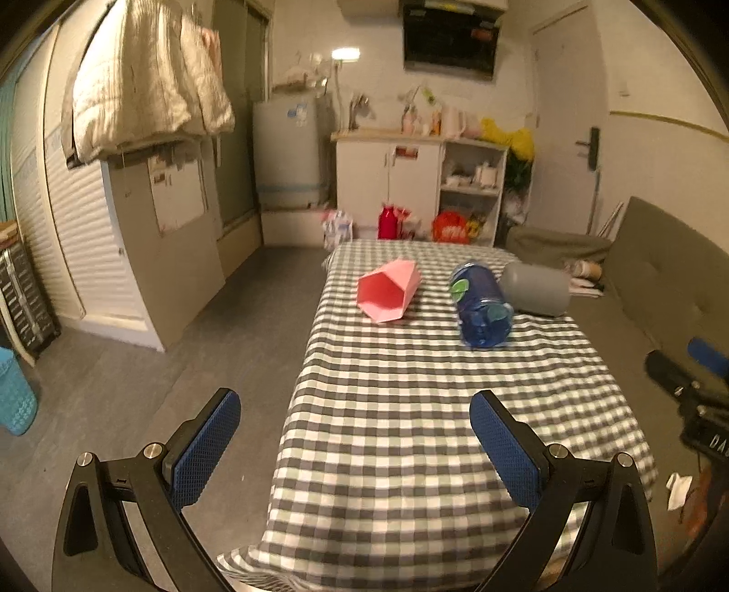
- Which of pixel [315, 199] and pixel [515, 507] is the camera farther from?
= pixel [315, 199]
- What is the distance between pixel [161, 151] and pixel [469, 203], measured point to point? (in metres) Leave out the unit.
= 2.01
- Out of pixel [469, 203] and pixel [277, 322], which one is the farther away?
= pixel [469, 203]
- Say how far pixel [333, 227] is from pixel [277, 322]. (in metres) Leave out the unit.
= 0.90
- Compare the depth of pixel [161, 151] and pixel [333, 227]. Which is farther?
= pixel [333, 227]
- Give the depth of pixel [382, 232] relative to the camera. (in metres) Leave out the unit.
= 1.60
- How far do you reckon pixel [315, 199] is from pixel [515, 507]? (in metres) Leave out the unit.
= 1.91
